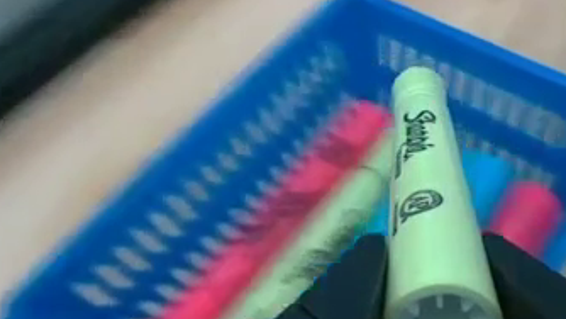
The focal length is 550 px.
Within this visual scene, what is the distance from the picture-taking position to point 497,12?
0.836 feet

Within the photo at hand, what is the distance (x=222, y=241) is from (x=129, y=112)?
10.0 centimetres

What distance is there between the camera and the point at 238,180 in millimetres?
195

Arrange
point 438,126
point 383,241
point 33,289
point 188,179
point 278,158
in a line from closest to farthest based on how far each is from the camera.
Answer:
point 383,241, point 438,126, point 33,289, point 188,179, point 278,158

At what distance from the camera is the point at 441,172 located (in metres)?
0.109

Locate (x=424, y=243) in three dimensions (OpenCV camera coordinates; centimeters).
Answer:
(2.3, 1.4, 8.8)

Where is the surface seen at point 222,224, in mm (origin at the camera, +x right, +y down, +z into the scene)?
(-20, 23, 197)

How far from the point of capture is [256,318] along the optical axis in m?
0.176

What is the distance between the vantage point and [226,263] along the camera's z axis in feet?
0.631

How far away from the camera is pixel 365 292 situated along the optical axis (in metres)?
0.078

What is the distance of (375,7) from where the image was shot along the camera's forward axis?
0.191m

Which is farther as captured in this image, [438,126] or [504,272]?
[438,126]

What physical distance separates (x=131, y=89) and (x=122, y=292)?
0.415 feet

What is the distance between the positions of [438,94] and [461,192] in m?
0.055

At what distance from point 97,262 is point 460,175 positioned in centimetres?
11.0

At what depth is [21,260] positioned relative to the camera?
0.236 m

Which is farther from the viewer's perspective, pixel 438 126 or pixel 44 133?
pixel 44 133

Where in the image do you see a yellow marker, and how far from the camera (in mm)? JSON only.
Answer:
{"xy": [431, 223], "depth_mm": 92}
